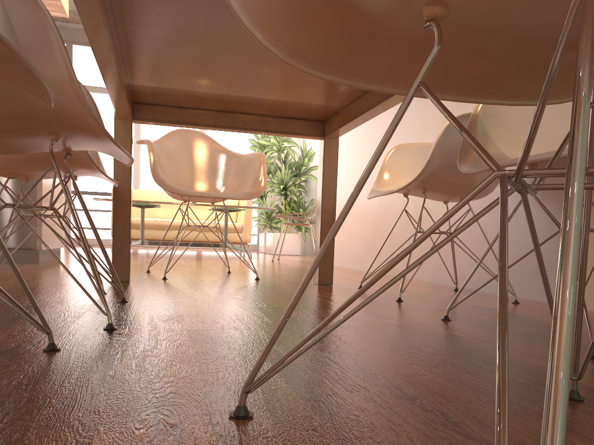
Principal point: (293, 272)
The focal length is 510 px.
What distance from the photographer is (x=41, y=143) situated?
1259 mm

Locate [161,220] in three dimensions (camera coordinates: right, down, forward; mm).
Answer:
(-1688, -664, 6563)

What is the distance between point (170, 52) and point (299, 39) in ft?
3.87

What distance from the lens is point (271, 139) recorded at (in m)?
6.93

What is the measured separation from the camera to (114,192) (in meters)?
2.23

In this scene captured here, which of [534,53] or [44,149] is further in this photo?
[44,149]

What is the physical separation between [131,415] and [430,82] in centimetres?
55

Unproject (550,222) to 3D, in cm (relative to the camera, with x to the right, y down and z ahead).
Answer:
(104, -20, 206)

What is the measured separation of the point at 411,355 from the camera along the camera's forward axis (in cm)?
98

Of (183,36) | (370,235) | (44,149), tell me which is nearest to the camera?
(44,149)

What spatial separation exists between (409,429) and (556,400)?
415 mm

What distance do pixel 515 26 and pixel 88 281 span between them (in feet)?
6.84

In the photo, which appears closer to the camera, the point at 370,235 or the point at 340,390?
the point at 340,390

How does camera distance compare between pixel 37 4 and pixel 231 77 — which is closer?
pixel 37 4

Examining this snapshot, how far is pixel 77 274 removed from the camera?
2587mm

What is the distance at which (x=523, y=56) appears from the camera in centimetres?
60

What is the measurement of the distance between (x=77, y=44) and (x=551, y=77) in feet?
29.3

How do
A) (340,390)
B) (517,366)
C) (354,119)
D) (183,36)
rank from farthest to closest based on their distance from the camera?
(354,119) → (183,36) → (517,366) → (340,390)

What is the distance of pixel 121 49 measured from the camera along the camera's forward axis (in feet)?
5.22

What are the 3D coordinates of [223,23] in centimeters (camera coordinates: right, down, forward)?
(-19, -67, 137)

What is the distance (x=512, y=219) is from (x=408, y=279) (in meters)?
0.95

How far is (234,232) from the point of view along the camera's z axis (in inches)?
268

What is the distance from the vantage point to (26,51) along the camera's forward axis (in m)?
1.04
